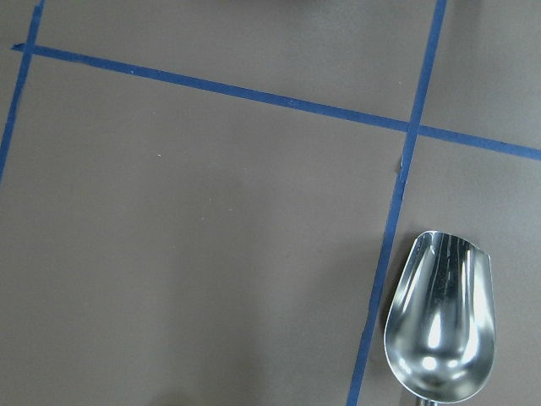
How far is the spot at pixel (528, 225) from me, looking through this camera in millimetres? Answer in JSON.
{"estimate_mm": 375}
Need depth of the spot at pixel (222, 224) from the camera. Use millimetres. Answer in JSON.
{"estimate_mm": 389}
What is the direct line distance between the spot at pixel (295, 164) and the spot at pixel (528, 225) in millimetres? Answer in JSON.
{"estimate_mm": 232}
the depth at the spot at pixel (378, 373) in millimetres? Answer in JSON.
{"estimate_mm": 380}
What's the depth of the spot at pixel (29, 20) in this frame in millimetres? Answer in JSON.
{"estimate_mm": 403}
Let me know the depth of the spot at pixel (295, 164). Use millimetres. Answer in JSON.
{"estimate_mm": 387}
